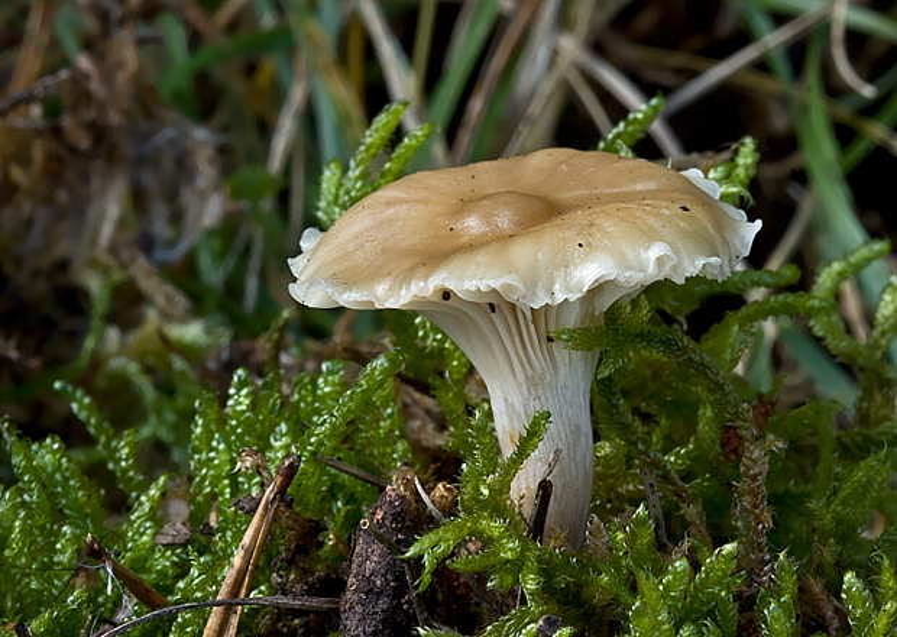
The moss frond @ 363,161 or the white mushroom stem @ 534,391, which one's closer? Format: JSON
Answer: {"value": "white mushroom stem"}
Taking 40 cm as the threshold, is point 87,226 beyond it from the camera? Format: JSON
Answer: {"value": false}
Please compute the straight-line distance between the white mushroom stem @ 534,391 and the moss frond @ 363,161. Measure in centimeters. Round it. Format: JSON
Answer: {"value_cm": 5}
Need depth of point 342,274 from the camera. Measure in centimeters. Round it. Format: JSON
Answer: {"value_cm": 12}
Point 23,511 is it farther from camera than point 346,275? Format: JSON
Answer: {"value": true}
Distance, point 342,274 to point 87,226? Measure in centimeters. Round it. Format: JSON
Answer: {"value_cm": 13}
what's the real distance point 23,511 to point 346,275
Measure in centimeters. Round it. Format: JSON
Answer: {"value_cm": 5}
